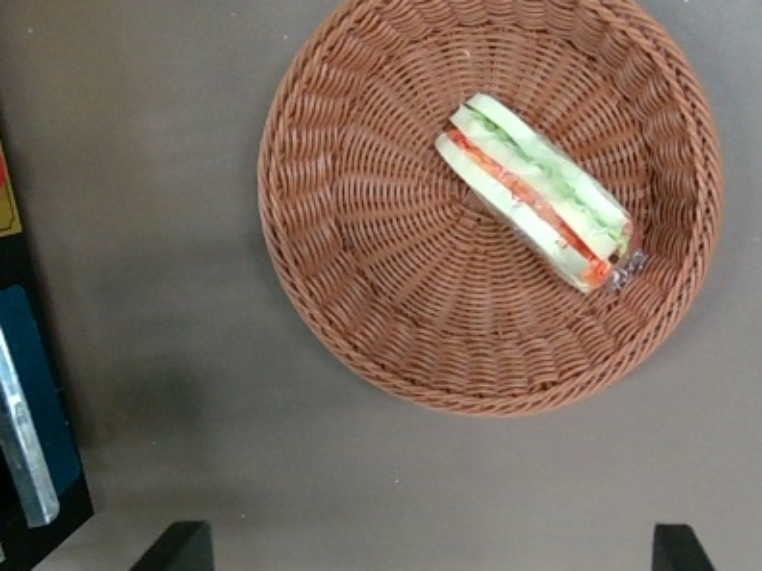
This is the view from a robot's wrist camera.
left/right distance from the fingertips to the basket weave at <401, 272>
left by 5 centimetres
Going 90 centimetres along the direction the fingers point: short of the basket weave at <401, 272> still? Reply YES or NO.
NO
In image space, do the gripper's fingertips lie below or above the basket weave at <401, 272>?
below
